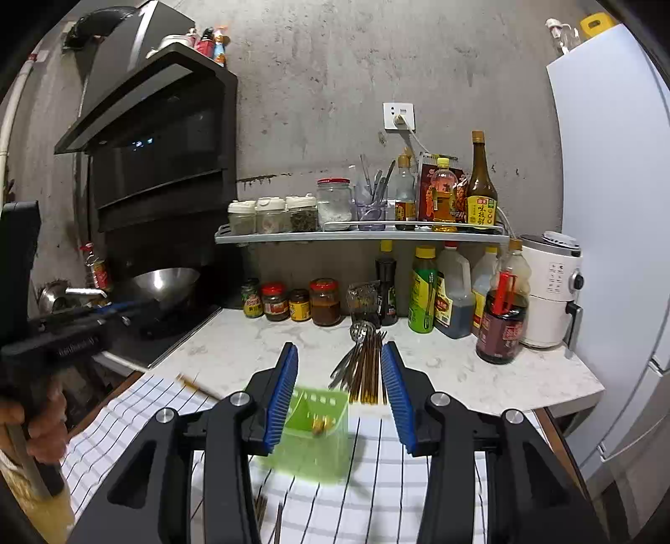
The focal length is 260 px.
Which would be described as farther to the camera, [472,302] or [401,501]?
[472,302]

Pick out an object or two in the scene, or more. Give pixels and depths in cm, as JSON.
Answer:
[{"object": "green holder", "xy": [316, 435], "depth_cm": 25.5}, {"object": "checked worktop", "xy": [377, 493], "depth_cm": 27.3}]

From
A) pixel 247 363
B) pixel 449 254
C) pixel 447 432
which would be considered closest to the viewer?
pixel 447 432

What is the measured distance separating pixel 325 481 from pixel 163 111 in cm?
113.6

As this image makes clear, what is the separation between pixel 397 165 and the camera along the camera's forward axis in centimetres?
60.7

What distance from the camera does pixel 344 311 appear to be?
832 mm

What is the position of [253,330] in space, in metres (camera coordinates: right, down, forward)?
(-0.262, 0.137, 0.760)

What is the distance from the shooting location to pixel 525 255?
0.525 meters

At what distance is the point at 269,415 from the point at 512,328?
0.595 m

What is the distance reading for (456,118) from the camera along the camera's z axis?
0.578 m

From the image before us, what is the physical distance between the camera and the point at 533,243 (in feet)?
1.670

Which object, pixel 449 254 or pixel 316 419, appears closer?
pixel 316 419

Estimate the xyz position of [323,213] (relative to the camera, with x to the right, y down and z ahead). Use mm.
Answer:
(-40, -191, 658)

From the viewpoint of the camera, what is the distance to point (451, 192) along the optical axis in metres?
0.564

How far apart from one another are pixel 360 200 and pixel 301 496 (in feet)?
2.108

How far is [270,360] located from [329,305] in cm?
24.0

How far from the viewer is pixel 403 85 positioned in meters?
0.569

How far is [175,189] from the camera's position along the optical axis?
74.6 centimetres
